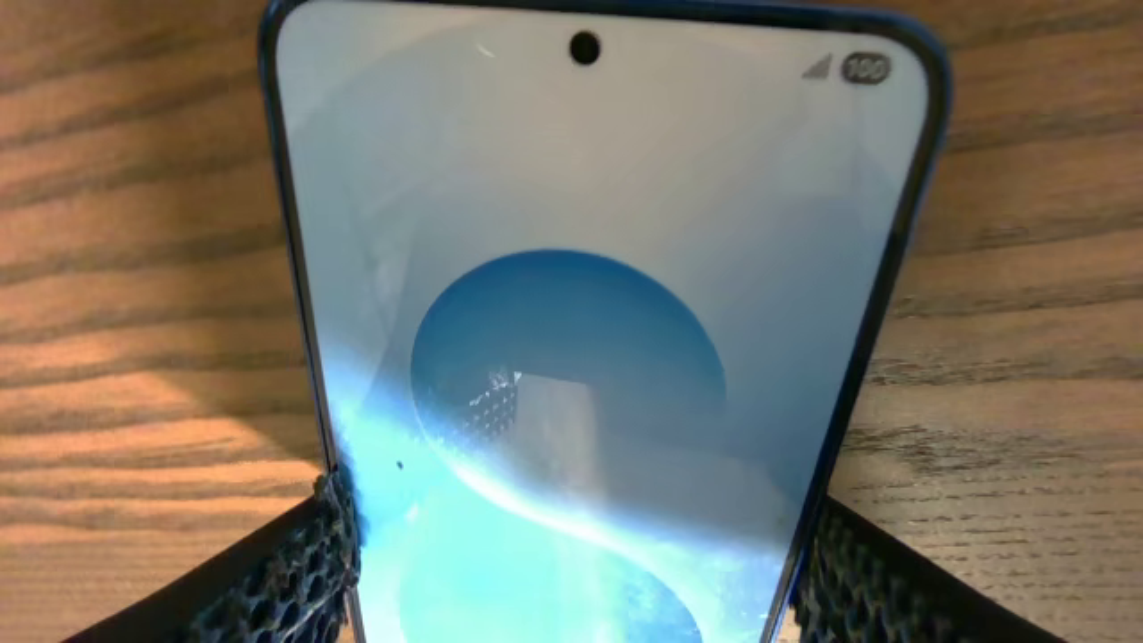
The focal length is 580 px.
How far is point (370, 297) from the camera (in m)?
0.078
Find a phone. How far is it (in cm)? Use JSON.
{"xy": [600, 181], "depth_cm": 6.8}
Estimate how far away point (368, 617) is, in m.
0.106
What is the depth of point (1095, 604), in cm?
9.6
